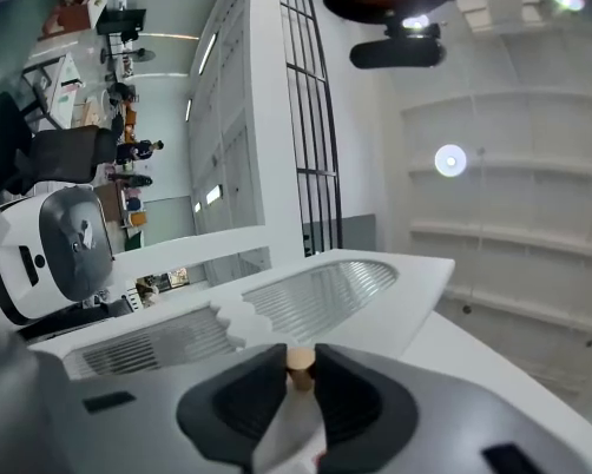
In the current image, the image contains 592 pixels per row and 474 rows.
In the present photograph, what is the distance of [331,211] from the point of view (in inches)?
103.10

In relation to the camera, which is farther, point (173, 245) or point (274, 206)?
point (274, 206)

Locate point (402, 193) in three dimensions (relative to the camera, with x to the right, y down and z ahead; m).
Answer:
(2.434, -1.032, 3.700)

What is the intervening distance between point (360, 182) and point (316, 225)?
54.35 inches

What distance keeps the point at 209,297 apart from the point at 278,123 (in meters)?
2.01

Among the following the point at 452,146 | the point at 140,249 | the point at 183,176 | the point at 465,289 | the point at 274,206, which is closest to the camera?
the point at 140,249

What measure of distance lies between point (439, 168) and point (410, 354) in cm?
297.8

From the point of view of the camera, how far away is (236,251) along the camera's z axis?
164.1cm

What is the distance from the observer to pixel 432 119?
103.62 inches

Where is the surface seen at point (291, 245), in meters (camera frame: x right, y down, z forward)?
(-0.047, 0.099, 1.992)

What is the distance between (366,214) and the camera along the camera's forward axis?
3261mm

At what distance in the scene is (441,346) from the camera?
1.00 m

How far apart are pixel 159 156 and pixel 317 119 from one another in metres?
5.32

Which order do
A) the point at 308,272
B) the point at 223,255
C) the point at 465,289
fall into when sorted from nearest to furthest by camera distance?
the point at 308,272 < the point at 223,255 < the point at 465,289

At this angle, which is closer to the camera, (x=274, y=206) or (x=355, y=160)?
(x=274, y=206)

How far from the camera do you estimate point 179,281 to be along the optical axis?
6290 mm

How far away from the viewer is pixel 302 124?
2.20 m

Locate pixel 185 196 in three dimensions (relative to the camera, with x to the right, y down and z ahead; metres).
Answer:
(-3.845, -1.477, 5.705)

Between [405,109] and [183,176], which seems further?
[183,176]

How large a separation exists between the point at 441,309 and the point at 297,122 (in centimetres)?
465.9

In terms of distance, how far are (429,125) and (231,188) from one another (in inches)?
153.87

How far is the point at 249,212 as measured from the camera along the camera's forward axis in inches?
101.85

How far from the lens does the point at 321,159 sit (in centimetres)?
242.9
